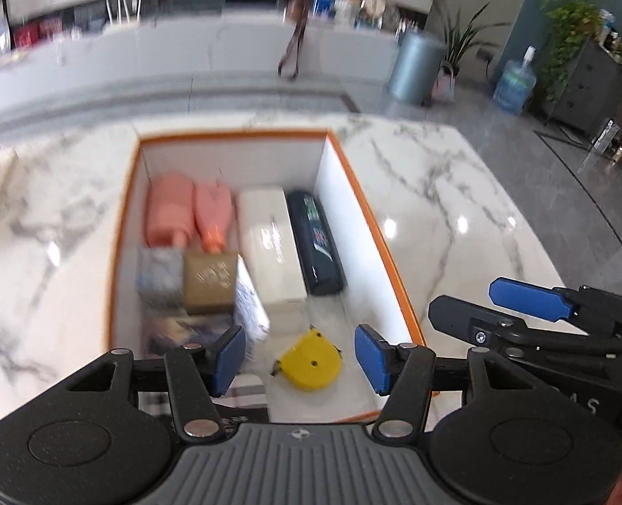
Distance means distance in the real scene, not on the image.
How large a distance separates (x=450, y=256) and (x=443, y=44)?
5.106ft

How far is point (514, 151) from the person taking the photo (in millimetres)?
1626

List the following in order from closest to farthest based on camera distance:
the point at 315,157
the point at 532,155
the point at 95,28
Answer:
the point at 315,157
the point at 95,28
the point at 532,155

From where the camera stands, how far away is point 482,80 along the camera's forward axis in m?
2.120

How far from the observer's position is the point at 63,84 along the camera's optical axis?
3.937ft

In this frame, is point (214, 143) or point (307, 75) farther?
point (307, 75)

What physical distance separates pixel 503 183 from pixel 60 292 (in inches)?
64.97

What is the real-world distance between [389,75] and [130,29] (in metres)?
1.437

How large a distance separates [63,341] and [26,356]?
0.053 meters

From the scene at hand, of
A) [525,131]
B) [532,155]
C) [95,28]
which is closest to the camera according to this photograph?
[95,28]

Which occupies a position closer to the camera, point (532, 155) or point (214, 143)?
point (214, 143)

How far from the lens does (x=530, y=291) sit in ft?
0.538

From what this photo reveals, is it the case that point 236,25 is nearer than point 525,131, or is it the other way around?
point 236,25

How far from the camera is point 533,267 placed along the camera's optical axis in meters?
0.455

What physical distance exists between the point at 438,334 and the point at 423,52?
1.603 m

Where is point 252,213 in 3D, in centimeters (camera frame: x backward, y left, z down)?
(-37.0, 6.6, -4.5)

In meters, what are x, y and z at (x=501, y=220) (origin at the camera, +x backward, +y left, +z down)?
(-0.511, -0.334, -0.056)

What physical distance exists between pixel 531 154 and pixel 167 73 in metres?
2.166

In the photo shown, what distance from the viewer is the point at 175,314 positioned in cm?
29.0

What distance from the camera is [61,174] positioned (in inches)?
15.60

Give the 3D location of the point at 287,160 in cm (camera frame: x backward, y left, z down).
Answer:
(-37.4, 2.7, -10.7)

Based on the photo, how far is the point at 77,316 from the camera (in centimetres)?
28.3

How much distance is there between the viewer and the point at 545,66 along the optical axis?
186.9 centimetres
